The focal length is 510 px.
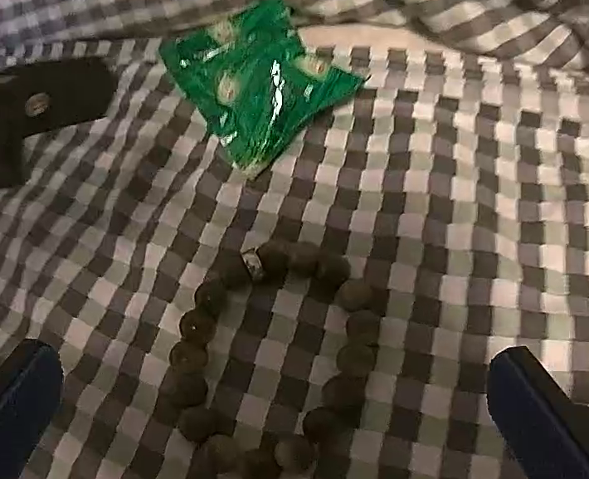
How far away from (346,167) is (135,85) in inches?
4.95

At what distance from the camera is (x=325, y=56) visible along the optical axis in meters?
0.247

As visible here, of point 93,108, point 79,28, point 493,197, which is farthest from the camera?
point 79,28

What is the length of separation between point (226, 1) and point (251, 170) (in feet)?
0.402

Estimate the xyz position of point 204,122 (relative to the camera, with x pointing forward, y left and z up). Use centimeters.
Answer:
(23.1, 4.2, 5.4)

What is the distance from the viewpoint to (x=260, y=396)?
15.8 centimetres

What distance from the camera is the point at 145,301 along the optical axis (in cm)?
18.3

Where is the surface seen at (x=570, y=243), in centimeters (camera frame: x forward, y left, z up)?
(17.1, -10.2, -0.3)

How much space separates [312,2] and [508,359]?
0.735 ft

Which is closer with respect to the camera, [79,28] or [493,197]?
[493,197]

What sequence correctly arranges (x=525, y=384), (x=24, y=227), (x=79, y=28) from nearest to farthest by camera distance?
(x=525, y=384)
(x=24, y=227)
(x=79, y=28)

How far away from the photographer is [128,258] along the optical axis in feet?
0.642

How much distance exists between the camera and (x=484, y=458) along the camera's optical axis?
0.448 feet

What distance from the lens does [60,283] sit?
192 mm

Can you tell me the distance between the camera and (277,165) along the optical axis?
212mm

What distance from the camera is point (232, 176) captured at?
21.2cm

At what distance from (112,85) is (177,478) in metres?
0.120

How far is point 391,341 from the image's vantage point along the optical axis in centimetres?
16.5

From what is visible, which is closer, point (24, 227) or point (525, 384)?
point (525, 384)

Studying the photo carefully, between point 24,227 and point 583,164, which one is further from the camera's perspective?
point 24,227

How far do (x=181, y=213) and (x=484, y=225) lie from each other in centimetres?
11.9

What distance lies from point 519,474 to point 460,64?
0.182 m

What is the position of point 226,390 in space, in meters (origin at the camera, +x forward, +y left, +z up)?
(0.161, 0.022, -0.049)
